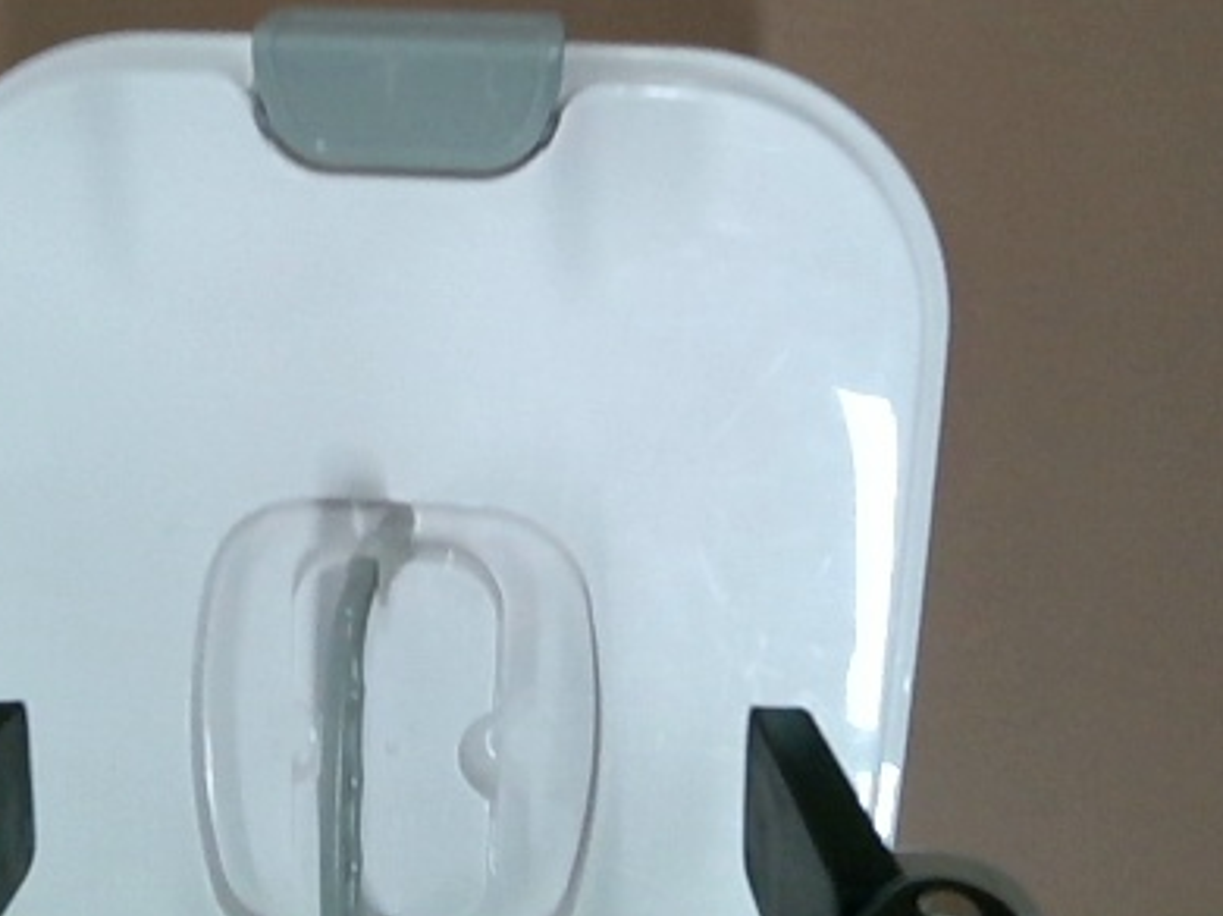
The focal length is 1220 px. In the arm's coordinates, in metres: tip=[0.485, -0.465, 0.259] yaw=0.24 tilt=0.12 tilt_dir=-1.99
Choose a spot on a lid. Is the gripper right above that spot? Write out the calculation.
Lid: pixel (387, 503)
Going straight down, the gripper lands at: (456, 494)
Error right in the picture ≈ -0.016 m
Error up in the picture ≈ -0.002 m
Picture right, in the arm's axes = (cos(yaw), sin(yaw)) = (cos(0.24), sin(0.24)) = (0.971, 0.238)
Picture up, in the arm's axes = (-sin(yaw), cos(yaw)) = (-0.238, 0.971)
Move = error right × picture right + error up × picture up = -0.016 × (0.971, 0.238) + (-0.002) × (-0.238, 0.971) = (-0.015, -0.006) m
Goal = tip + move = (0.485, -0.465) + (-0.015, -0.006) = (0.470, -0.471) m
Length of the move = √((-0.015)² + (-0.006)²) = 0.016 m
Lined up (within 0.02 m)? 0.016 < 0.02, so yes
